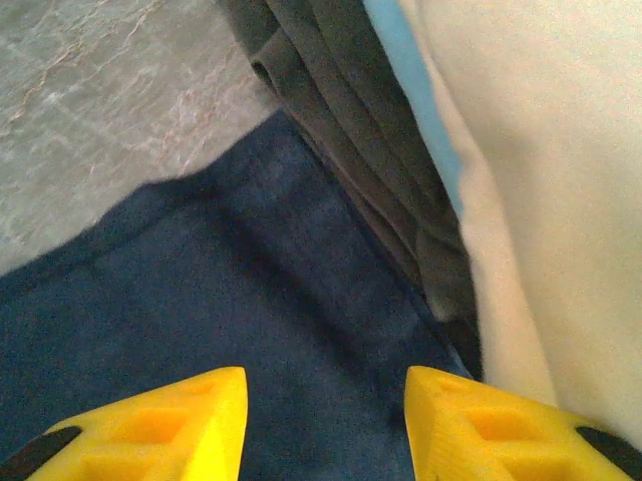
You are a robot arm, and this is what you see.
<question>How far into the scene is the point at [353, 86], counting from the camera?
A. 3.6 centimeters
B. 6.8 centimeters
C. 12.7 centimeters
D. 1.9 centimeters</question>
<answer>C. 12.7 centimeters</answer>
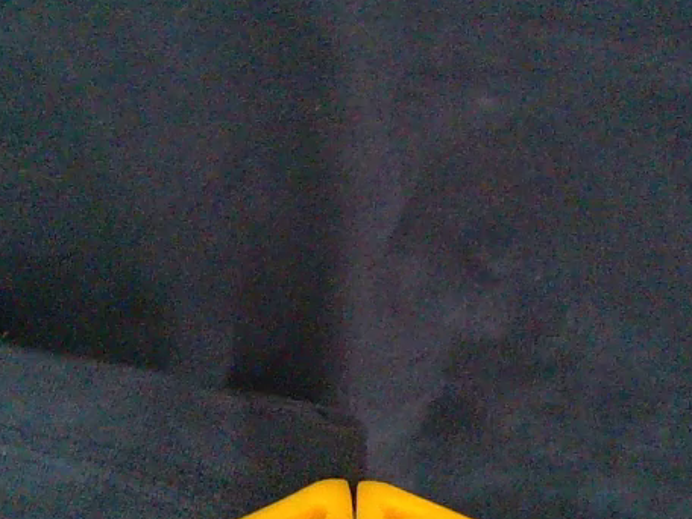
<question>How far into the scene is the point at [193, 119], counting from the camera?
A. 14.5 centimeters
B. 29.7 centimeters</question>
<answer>A. 14.5 centimeters</answer>
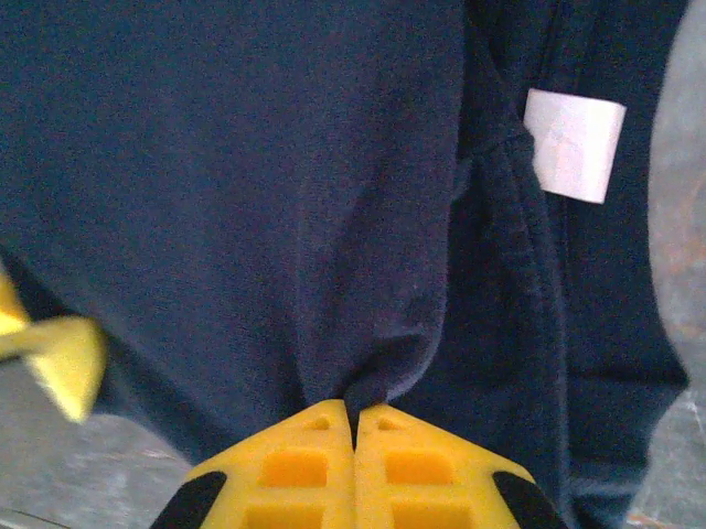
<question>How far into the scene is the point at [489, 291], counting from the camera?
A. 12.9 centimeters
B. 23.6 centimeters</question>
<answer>A. 12.9 centimeters</answer>
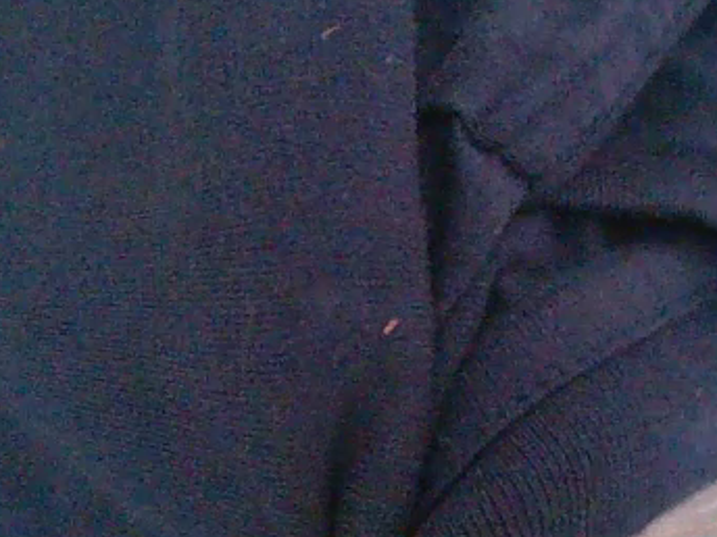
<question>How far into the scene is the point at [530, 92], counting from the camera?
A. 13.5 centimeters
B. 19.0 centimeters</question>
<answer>A. 13.5 centimeters</answer>
